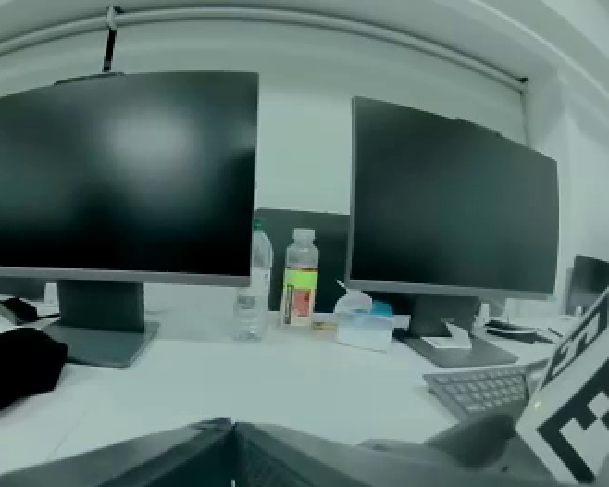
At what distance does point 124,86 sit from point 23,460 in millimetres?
477

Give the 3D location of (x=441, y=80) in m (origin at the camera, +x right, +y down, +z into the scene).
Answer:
(0.562, -0.648, 1.063)

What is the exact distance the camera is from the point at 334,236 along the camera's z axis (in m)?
0.64

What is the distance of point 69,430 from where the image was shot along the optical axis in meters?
0.16

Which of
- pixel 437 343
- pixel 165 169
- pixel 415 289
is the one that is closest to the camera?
pixel 165 169

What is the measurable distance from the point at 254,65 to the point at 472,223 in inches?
31.75

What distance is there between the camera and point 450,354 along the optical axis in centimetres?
47.7

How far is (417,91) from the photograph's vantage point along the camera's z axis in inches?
40.65

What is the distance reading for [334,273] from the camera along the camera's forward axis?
0.64m

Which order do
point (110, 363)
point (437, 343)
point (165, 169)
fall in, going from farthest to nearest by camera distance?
point (437, 343) → point (165, 169) → point (110, 363)

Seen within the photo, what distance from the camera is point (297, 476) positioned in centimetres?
6.1

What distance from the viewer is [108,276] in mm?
331

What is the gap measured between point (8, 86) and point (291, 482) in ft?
4.67

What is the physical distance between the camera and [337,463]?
0.07 meters

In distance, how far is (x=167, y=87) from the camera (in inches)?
13.99

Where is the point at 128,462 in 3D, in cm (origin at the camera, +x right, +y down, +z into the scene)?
(-4.6, 6.1, 5.2)

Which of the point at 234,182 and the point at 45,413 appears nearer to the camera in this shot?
the point at 45,413

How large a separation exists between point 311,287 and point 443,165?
321 millimetres

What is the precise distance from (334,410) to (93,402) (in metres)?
0.27

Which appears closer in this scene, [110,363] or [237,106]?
[110,363]

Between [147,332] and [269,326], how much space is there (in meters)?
0.25

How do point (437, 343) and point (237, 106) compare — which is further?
point (437, 343)

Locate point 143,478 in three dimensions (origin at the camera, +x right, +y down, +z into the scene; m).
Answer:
(-0.037, 0.059, 0.046)
